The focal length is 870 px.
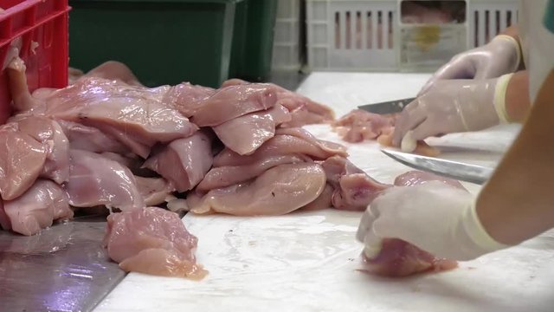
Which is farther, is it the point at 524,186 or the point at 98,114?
the point at 98,114

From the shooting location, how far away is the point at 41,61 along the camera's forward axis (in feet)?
5.46

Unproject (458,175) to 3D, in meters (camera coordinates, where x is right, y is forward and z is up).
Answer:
(0.33, 1.57, -0.04)

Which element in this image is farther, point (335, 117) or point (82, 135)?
point (335, 117)

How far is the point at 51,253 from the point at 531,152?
71cm

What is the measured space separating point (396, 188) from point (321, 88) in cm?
137

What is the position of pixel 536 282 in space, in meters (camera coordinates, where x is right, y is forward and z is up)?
(0.34, 1.14, -0.17)

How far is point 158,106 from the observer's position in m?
1.53

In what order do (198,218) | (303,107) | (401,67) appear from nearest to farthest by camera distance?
(198,218) → (303,107) → (401,67)

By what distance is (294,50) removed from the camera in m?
2.76

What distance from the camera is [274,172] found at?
4.78ft

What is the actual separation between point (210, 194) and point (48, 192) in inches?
10.5

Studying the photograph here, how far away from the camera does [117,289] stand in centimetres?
113

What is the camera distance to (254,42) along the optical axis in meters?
2.50

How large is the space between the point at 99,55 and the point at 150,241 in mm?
1029

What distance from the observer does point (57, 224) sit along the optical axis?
1.39 m

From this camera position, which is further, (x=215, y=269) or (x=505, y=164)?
(x=215, y=269)

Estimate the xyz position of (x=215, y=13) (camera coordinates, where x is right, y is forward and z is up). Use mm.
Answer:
(-142, 1993, 328)

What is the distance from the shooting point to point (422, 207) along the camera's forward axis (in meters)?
1.06

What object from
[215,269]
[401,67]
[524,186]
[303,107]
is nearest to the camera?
[524,186]

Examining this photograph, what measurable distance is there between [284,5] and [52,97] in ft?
4.11

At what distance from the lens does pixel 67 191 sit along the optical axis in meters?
1.41

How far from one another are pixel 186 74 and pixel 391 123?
502 millimetres
